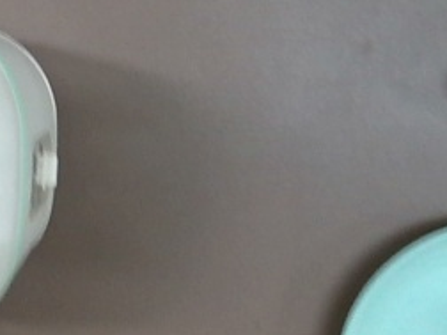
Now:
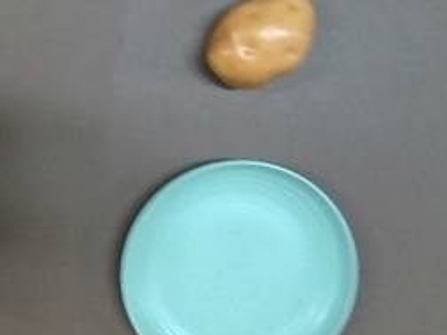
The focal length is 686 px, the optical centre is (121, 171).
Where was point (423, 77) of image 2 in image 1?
out of view
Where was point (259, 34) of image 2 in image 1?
out of view
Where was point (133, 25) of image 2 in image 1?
[388, 32]
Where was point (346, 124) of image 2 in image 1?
out of view
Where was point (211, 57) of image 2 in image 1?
out of view
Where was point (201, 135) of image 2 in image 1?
out of view
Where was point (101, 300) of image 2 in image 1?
out of view
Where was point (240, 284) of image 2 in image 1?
out of view
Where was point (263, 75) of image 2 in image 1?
out of view
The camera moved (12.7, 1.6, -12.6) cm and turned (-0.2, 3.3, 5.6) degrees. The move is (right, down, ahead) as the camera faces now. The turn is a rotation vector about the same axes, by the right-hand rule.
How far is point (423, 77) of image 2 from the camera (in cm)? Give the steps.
In image 1: out of view, so can't triangulate
Depth by eye ≈ 57.8 cm
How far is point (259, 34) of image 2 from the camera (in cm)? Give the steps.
In image 1: out of view, so can't triangulate
Depth by eye ≈ 52.2 cm
